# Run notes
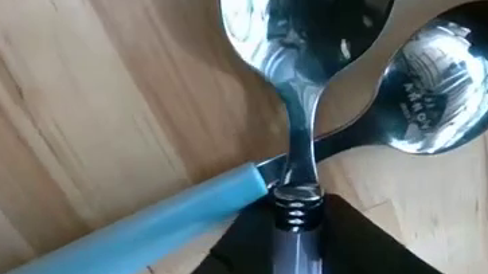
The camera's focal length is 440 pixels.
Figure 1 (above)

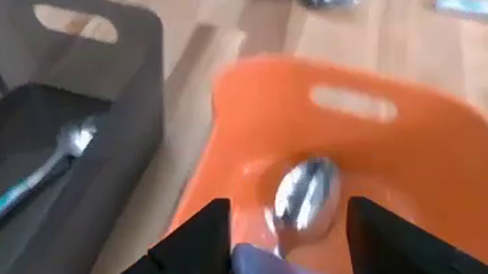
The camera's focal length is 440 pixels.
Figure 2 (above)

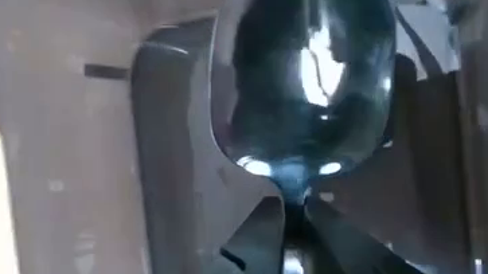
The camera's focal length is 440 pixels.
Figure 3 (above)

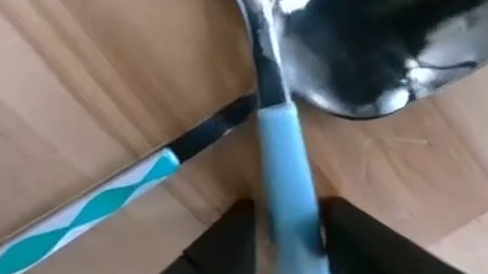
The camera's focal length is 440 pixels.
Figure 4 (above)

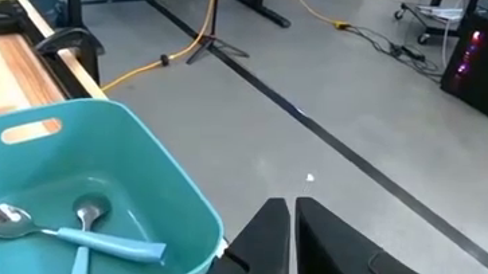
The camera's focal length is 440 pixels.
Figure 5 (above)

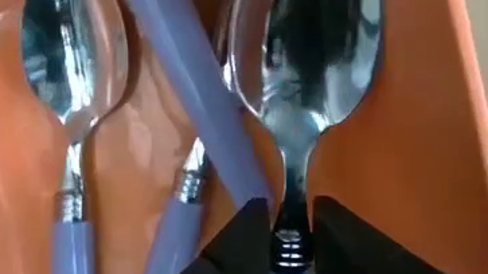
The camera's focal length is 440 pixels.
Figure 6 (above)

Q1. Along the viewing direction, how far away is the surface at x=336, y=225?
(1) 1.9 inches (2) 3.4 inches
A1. 2

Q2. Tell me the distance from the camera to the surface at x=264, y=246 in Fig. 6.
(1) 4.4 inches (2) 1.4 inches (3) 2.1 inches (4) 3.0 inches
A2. 4

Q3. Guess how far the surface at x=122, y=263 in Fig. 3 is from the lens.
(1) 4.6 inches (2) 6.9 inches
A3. 2

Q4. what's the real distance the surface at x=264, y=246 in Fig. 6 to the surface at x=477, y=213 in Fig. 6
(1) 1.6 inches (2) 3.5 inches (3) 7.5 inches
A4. 1

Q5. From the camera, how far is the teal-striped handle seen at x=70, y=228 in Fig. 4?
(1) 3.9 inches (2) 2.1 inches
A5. 1

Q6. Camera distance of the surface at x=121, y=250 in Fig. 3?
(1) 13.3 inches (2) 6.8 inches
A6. 2

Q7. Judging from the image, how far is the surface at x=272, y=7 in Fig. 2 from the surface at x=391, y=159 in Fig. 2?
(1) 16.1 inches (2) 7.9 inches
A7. 2

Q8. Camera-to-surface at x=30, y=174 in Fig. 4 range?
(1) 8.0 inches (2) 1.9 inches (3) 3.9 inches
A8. 3

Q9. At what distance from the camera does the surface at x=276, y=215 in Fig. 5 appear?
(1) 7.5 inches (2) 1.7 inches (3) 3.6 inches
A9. 3

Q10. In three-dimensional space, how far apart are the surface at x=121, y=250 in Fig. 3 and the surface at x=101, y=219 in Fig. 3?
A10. 0.6 inches.

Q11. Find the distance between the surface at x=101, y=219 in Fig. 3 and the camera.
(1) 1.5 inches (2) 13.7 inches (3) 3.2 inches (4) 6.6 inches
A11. 4

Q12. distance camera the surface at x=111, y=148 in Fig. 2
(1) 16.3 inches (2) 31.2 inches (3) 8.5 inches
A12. 3

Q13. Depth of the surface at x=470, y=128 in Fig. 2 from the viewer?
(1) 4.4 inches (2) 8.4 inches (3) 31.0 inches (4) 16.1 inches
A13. 2

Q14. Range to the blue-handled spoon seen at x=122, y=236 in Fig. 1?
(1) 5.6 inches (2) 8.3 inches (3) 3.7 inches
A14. 3

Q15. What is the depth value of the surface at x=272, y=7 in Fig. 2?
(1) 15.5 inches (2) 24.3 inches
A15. 1

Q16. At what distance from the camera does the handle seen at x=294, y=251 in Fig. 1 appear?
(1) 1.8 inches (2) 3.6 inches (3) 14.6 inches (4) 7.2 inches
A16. 2

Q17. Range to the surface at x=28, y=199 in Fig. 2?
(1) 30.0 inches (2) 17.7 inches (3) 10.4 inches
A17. 3

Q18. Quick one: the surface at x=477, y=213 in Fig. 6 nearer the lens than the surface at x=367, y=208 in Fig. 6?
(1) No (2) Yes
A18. 2

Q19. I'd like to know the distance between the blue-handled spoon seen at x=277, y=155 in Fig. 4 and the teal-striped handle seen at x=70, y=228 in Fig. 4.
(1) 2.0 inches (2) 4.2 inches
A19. 1

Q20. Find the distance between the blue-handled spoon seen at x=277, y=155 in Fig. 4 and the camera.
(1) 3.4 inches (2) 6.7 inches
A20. 1

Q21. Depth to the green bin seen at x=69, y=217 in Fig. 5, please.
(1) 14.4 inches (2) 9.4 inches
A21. 1

